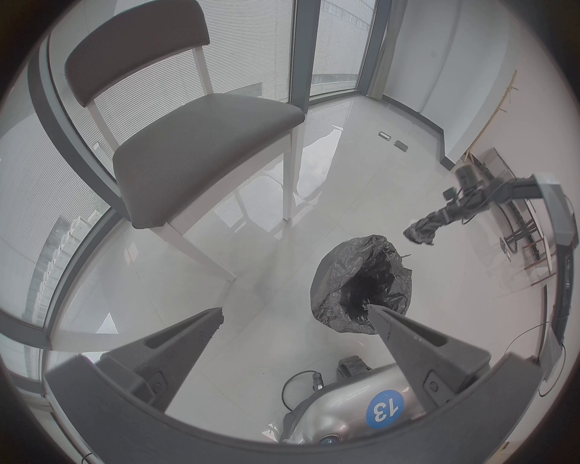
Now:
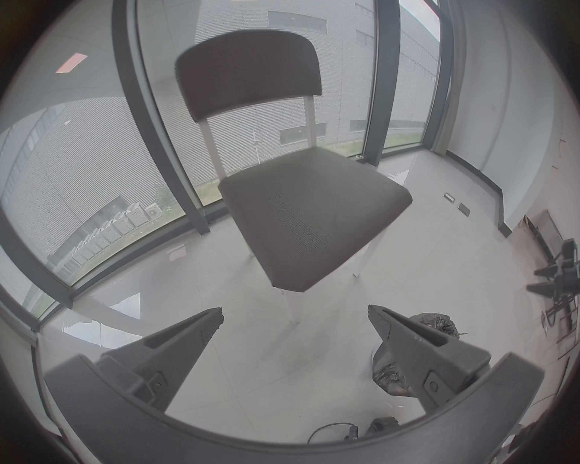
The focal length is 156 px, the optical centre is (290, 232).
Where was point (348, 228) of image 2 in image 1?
[208, 152]
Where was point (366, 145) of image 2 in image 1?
[292, 93]
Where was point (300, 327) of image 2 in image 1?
[238, 283]
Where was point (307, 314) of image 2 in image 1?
[242, 269]
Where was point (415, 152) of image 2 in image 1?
[349, 98]
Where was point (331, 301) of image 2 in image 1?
[264, 250]
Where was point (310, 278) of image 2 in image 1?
[165, 209]
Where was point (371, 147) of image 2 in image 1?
[297, 94]
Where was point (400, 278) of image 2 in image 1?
[334, 215]
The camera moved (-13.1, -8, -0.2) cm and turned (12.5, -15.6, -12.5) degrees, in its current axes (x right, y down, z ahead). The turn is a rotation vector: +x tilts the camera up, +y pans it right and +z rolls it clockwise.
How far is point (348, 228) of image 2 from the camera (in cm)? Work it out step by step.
Same point in image 1: (208, 152)
Lens distortion: too large to triangulate
Estimated depth ≈ 24.6 cm
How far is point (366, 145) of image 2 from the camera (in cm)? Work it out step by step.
Same point in image 1: (292, 93)
Lens distortion: too large to triangulate
Estimated depth ≈ 120.4 cm
